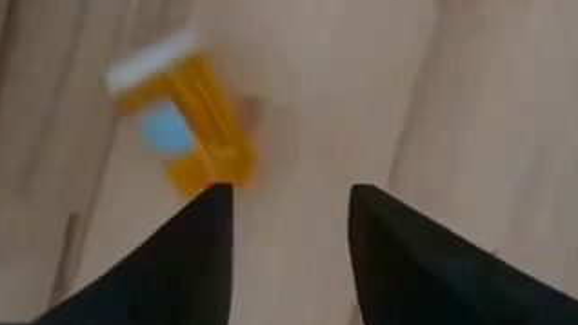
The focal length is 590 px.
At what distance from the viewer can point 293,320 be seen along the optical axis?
301 mm

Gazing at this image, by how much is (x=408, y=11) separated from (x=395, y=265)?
0.222 meters

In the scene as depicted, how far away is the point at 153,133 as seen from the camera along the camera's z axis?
0.278 m

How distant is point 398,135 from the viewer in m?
0.293

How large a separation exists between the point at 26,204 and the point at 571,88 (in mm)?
273

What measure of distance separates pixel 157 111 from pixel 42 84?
56 millimetres

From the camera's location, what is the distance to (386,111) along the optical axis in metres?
0.290

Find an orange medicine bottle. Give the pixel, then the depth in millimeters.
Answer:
(186,122), 276 millimeters

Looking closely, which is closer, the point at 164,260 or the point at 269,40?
the point at 164,260

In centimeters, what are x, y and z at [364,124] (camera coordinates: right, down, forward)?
(3.6, -1.9, 29.0)

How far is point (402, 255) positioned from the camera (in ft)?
0.269

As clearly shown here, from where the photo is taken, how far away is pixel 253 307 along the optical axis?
29.8 cm

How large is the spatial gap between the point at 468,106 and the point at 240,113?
0.112 metres

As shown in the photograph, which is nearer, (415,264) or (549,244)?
(415,264)

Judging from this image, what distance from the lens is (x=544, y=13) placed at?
292 mm

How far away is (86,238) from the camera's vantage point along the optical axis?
0.283 metres

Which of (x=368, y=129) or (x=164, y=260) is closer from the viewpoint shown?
(x=164, y=260)

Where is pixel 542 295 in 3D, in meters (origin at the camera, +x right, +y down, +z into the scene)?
(0.028, 0.015, 0.070)
